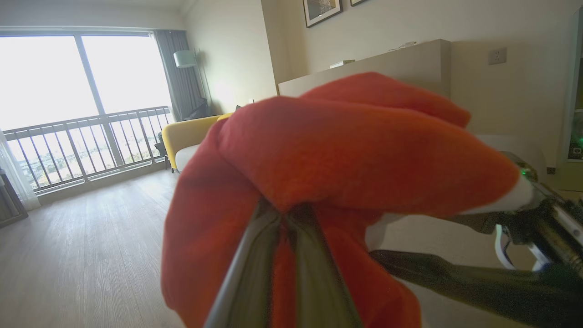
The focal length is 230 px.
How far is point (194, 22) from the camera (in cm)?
291.3
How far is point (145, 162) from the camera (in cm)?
299.6
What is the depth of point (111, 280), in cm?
97.0
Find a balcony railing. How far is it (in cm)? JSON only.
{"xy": [74, 151], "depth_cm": 251.8}
